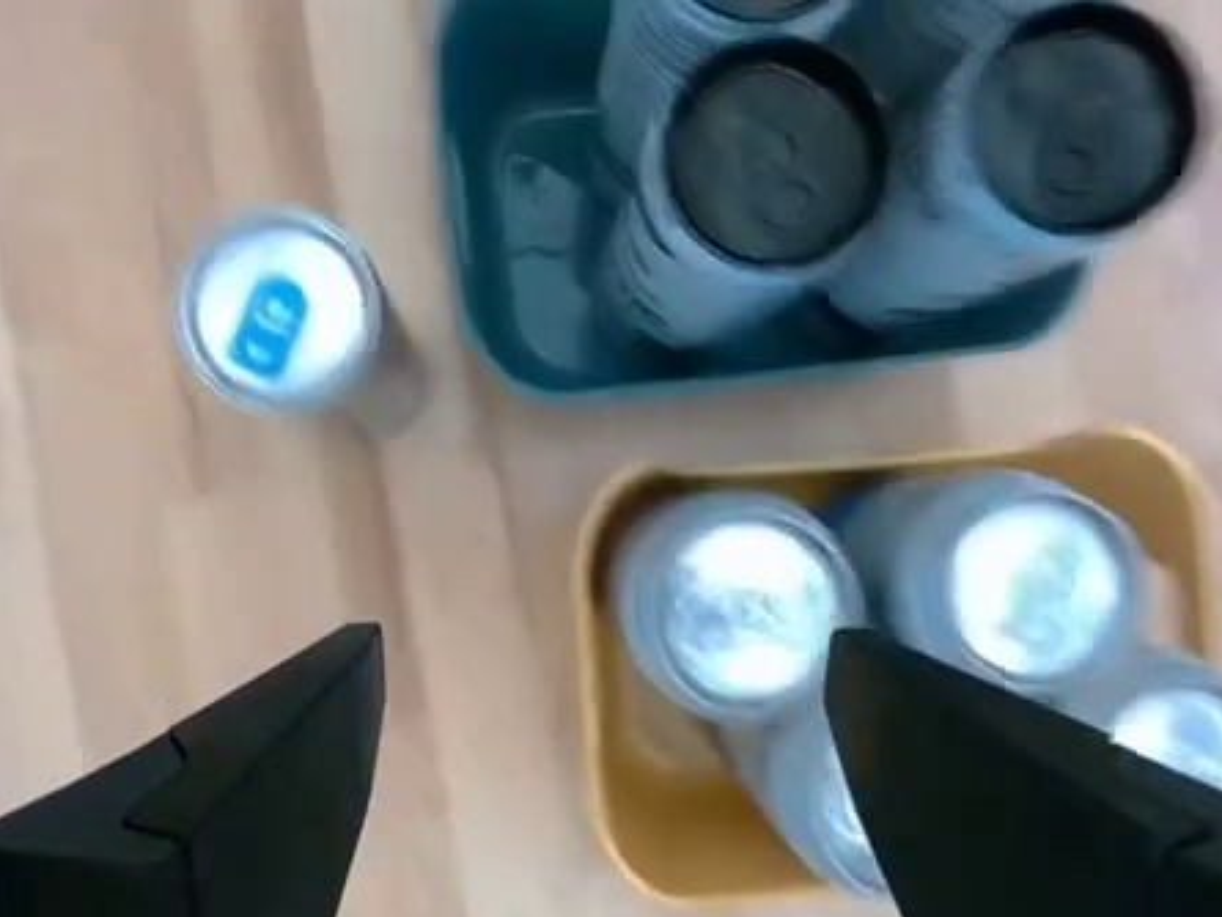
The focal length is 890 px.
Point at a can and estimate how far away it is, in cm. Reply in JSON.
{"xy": [1050, 141], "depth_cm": 20.3}
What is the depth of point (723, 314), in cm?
24.3
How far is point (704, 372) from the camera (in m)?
0.33
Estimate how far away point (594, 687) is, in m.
0.29
